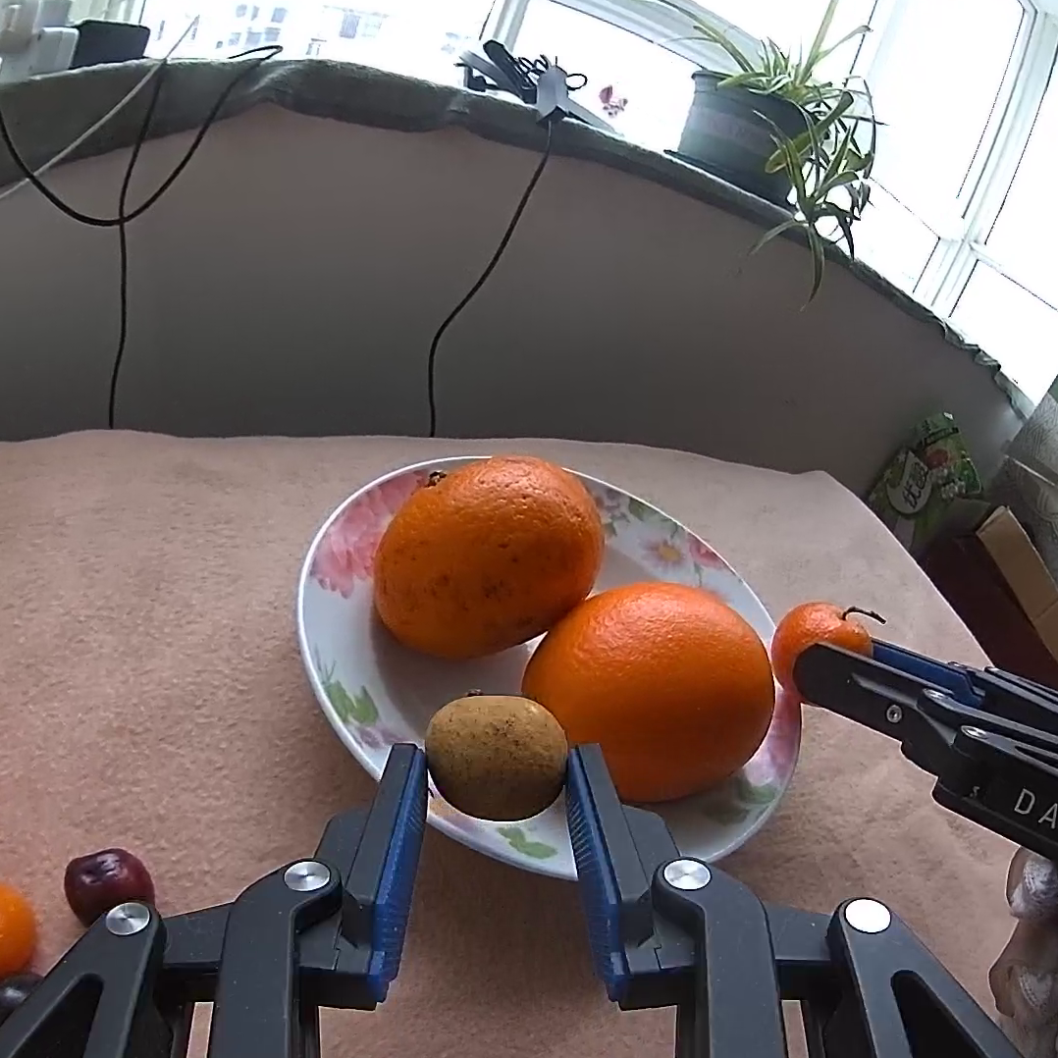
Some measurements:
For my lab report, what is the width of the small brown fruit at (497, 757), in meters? 0.027 meters.
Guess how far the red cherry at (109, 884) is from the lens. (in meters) 0.110 meters.
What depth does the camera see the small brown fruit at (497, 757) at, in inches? 4.4 inches.
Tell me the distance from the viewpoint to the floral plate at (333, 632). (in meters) 0.172 meters.
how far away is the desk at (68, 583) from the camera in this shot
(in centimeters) 18.1 centimeters.
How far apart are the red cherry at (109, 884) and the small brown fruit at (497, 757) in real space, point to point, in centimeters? 9.9 centimeters.
